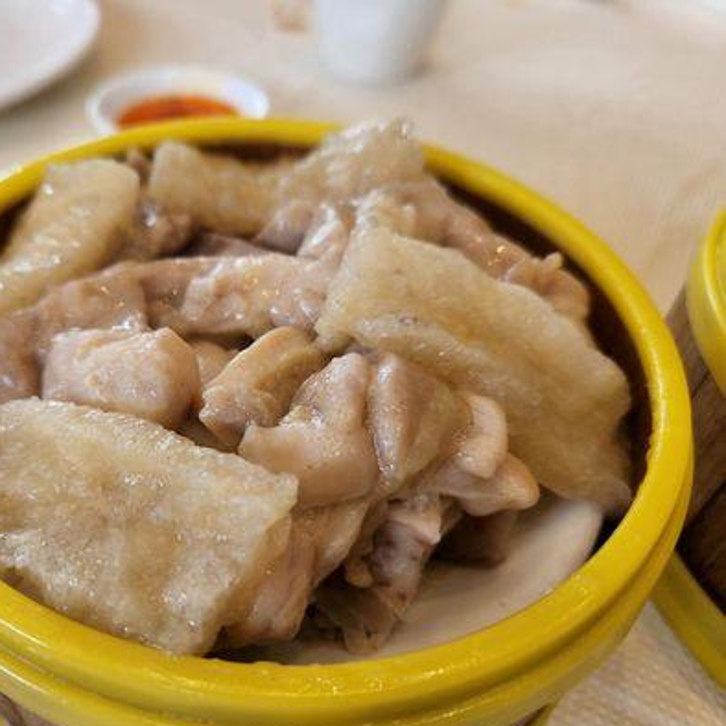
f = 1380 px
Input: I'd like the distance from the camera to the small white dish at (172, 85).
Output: 50.4 centimeters
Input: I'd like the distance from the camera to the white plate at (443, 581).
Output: 28.8 centimeters
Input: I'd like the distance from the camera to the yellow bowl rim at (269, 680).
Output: 23.8 centimeters
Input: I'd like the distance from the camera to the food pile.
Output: 27.0 centimeters
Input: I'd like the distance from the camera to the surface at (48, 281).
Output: 32.0 centimeters
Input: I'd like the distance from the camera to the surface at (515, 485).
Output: 27.1 centimeters
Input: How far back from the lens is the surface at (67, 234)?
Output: 32.6 centimeters
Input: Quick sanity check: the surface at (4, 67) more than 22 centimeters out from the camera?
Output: yep
